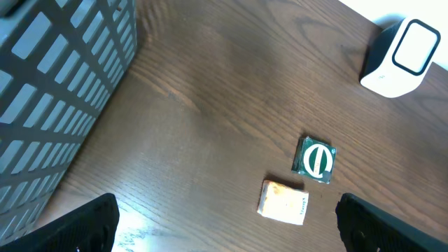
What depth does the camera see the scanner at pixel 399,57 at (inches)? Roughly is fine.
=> It's 16 in away.
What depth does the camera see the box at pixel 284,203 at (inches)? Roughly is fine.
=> It's 14 in away.
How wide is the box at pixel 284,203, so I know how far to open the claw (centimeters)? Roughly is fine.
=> My estimate is 7 cm.
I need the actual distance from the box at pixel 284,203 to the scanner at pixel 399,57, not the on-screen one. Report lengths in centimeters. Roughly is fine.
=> I'd say 33 cm.
